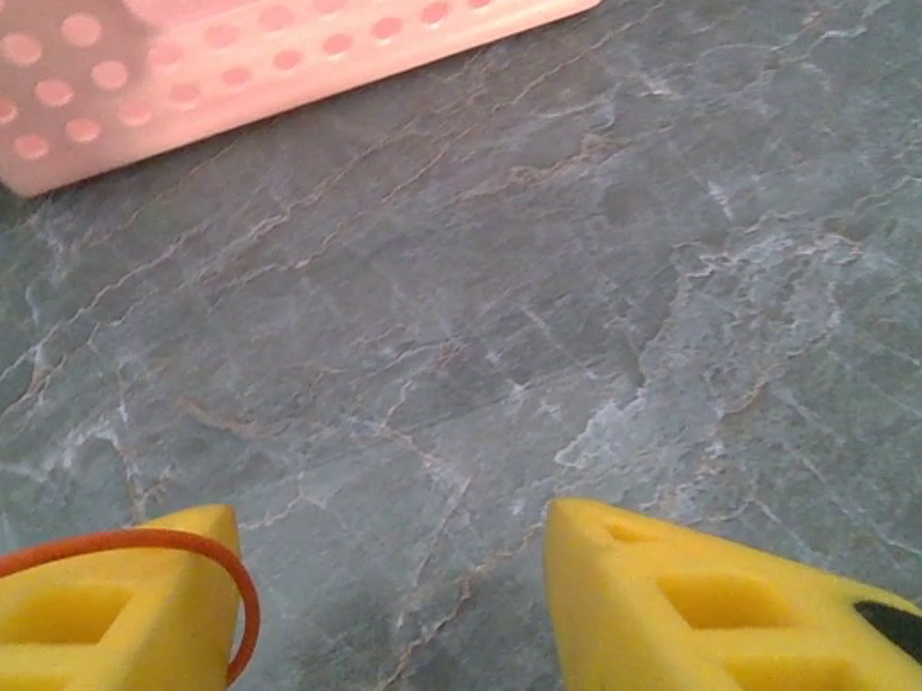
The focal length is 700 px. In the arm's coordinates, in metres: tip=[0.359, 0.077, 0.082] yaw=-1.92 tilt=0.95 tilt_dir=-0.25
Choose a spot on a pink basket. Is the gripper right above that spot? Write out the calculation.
Pink basket: at (65, 77)
Spot straight below the gripper: (433, 574)
Offset right in the image ≈ -0.084 m
Offset up in the image ≈ 0.110 m
Image right, in the arm's axes = (cos(yaw), sin(yaw)) = (cos(-1.92), sin(-1.92)) = (-0.342, -0.940)
Image up, in the arm's axes = (-sin(yaw), cos(yaw)) = (0.940, -0.342)
Move = offset right · image right + offset up · image up = -0.084 · (-0.342, -0.940) + 0.110 · (0.940, -0.342) = (0.132, 0.041) m
Target = tip + move = (0.359, 0.077) + (0.132, 0.041) = (0.491, 0.118) m
Length of the move = √(0.132² + 0.041²) = 0.138 m
Lined up (within 0.02 m)? 0.138 ≥ 0.02, so no
